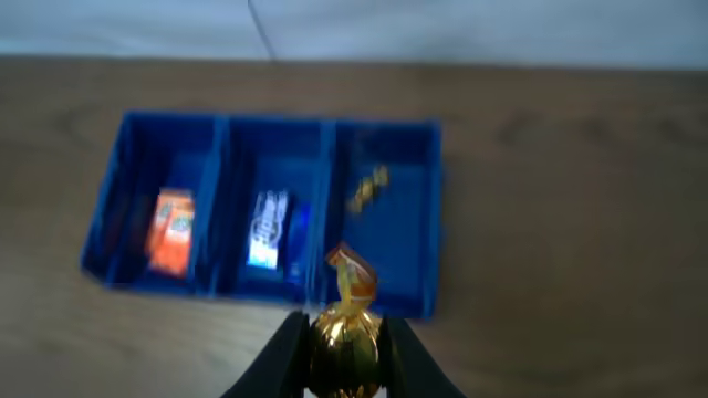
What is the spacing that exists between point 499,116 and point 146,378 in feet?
1.468

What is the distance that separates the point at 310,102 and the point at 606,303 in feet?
1.198

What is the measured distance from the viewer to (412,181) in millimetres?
379

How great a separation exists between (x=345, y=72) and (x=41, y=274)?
0.398 m

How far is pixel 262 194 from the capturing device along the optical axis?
368 mm

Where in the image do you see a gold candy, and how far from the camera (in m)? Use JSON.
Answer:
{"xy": [368, 189], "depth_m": 0.374}

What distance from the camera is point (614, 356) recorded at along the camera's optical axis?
1.056 feet

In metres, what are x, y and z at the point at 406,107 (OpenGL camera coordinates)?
(0.062, 0.107, -0.410)

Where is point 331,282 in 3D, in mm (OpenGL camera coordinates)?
(-18, -69, -311)

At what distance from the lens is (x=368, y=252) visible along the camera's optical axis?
36.0cm

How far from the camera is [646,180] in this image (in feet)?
1.204

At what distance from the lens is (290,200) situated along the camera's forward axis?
0.367 meters

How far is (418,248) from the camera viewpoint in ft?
1.172

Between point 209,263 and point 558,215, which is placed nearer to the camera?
point 209,263

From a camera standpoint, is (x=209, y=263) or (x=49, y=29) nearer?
(x=209, y=263)

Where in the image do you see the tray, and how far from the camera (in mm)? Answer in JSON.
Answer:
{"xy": [435, 210], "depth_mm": 288}

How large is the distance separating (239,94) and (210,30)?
0.238 feet

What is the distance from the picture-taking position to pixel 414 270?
1.152 ft

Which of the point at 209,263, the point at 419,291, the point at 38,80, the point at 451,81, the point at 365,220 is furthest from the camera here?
the point at 38,80

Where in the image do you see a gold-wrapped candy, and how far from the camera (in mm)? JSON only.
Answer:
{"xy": [347, 330], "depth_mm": 82}
